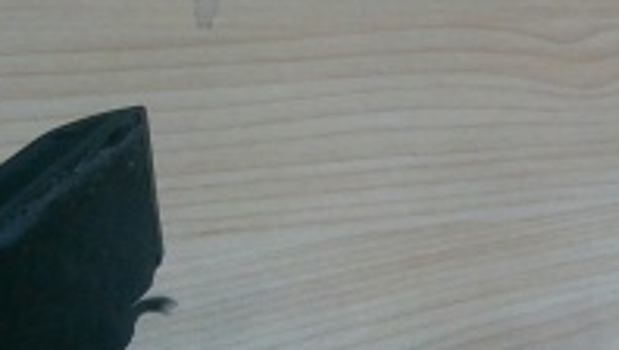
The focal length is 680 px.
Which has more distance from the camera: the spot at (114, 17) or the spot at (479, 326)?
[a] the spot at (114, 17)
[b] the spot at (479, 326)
a
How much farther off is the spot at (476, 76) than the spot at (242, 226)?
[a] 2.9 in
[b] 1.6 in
b
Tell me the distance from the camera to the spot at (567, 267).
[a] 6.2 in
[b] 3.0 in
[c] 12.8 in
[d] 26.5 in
a
